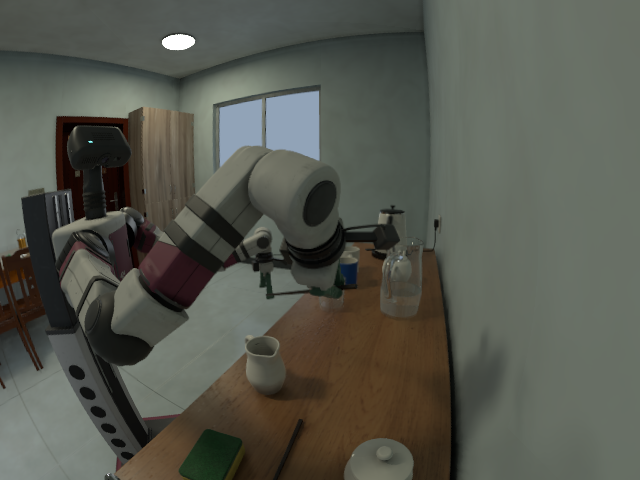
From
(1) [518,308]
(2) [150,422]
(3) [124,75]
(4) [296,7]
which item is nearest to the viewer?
(1) [518,308]

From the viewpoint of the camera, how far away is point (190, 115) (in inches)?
135.77

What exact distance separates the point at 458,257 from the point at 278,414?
1.916 feet

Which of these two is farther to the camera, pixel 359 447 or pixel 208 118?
pixel 208 118

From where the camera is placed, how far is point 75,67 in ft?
6.100

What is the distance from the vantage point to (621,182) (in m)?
0.086

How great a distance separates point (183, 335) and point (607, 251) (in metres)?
2.375

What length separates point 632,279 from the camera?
0.075 m

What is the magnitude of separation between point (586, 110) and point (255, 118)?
12.014 feet

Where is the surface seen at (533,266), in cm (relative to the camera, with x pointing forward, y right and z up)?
(21.5, 20.8, -2.6)

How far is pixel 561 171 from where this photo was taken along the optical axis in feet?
0.525

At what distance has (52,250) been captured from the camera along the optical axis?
45.1 cm

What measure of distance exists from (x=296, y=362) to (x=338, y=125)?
110.06 inches

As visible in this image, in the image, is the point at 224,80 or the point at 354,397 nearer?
the point at 354,397

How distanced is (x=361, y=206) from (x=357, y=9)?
6.862 ft

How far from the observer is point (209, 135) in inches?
137.58

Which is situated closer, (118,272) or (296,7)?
(118,272)

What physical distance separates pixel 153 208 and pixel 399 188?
297.5cm

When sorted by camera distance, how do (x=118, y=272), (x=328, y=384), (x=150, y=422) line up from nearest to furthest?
(x=328, y=384), (x=118, y=272), (x=150, y=422)

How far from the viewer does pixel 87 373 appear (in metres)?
0.518

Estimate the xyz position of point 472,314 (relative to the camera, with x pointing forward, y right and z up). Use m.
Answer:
(0.450, 0.283, -0.138)

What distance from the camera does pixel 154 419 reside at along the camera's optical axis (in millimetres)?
884

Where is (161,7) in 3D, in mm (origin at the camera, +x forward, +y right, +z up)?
(1563, -1410, 2068)
